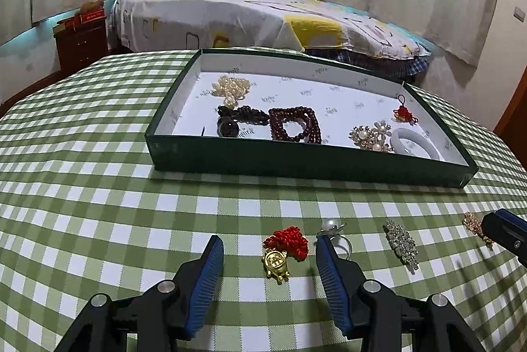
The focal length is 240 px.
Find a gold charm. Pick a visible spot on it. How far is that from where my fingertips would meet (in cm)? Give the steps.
Where the fingertips would meet: pixel (270, 244), depth: about 13.1 cm
Gold charm: pixel (275, 260), depth: about 13.0 cm
Ahead = object depth - fingertip depth = 13.0 - 13.1 = -0.1 cm
Right of the fingertips: about 0.3 cm
Down from the fingertips: about 0.9 cm
Straight-line distance = sqrt(ahead^2 + right^2 + down^2) = sqrt((-0.1)^2 + 0.3^2 + 0.9^2) = 1.0 cm
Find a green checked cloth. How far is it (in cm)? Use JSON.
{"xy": [71, 214], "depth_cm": 12.7}
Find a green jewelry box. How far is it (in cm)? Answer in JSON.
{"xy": [347, 97], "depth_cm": 30.4}
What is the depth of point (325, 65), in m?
0.309
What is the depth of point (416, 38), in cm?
117.4
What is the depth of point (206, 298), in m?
0.084
